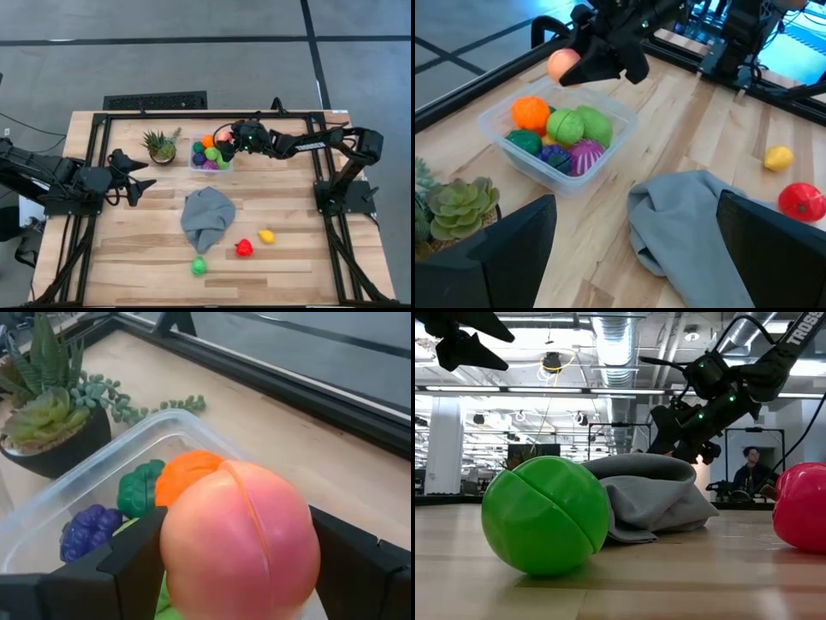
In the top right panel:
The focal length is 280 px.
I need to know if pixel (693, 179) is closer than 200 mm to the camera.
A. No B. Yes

A

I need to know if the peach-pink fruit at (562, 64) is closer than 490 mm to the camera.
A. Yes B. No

A

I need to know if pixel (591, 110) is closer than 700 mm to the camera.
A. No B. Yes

B

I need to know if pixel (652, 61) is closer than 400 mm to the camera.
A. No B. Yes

A

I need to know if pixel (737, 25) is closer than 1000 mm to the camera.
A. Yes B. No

A

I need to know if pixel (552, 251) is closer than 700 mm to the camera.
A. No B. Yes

B

